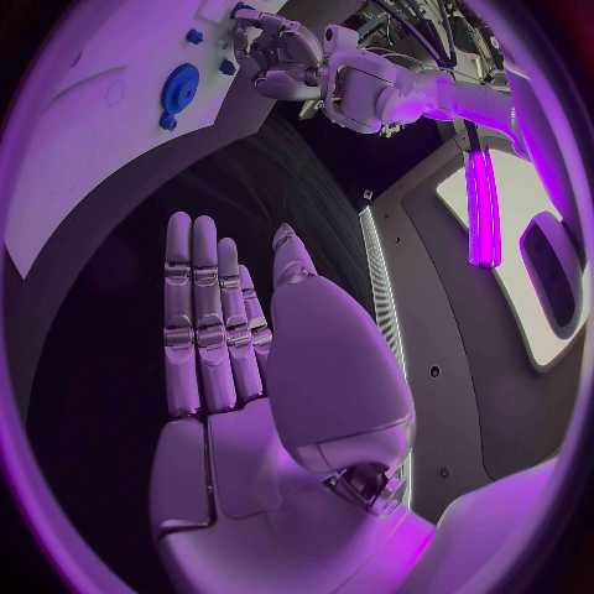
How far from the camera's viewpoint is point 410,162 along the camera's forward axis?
6.594 ft
